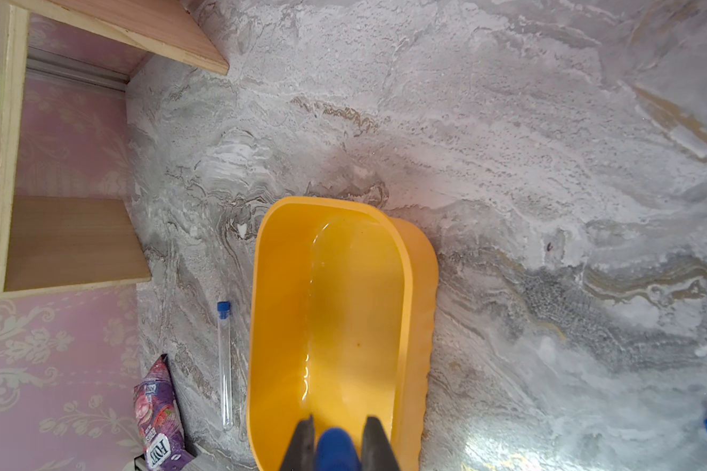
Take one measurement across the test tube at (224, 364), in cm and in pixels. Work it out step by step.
Actual span ≈ 16.5 cm
Opposite edges: (223, 301), (226, 428)
Span in pixels = √((226 - 223)² + (428 - 301)²) = 127 px
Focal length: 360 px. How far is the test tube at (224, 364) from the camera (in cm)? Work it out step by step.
Distance from the camera = focal length · actual span / span in pixels = 360 · 16.5 / 127 = 46.8 cm
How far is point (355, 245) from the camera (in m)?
0.33
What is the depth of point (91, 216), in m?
0.68
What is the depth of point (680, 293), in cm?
18.9
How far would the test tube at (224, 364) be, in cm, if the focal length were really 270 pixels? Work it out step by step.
Distance from the camera = focal length · actual span / span in pixels = 270 · 16.5 / 127 = 35.1 cm
